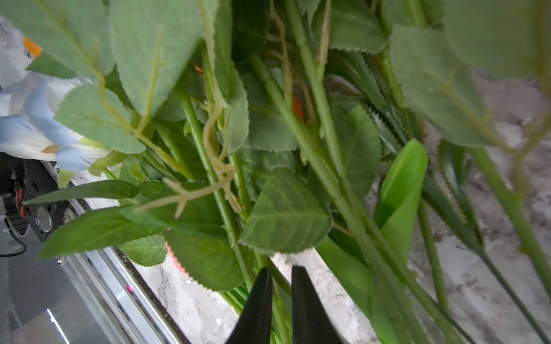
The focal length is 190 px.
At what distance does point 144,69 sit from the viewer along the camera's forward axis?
70 mm

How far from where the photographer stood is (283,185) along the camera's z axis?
0.263 feet

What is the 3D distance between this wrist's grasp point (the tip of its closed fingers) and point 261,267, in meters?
0.011

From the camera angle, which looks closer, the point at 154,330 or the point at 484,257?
the point at 484,257

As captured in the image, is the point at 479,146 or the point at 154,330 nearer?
the point at 479,146

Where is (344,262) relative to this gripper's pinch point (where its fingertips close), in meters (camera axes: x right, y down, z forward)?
(0.034, -0.007, 0.003)

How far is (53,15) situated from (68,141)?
0.091 m

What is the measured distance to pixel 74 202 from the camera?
0.753 ft

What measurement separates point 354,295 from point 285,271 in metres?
0.056

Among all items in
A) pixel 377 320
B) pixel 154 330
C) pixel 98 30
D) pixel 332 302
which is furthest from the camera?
pixel 154 330

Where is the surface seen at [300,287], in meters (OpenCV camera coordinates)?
(0.010, 0.045, 0.080)

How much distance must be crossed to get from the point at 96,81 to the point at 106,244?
64 millimetres

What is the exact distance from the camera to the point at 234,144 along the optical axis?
8.0 cm

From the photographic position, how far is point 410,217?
0.281ft

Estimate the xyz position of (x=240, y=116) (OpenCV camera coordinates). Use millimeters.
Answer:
(-14, -20, 76)

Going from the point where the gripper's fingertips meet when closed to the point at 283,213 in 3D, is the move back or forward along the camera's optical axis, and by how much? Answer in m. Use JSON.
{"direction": "back", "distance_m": 0.019}

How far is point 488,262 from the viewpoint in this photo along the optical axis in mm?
84

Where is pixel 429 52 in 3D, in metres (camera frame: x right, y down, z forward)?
(0.056, -0.041, 0.071)

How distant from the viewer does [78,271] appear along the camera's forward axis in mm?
230

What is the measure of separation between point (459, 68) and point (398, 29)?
25mm

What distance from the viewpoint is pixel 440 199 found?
0.087 metres

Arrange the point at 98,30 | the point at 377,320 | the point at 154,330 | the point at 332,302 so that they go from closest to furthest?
the point at 98,30
the point at 377,320
the point at 332,302
the point at 154,330

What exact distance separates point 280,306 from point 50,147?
0.199m

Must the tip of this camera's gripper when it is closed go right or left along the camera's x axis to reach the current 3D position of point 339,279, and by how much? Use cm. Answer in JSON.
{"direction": "right", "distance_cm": 3.3}

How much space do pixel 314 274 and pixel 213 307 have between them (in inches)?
4.01

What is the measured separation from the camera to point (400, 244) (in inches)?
3.54

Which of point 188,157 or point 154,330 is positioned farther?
point 154,330
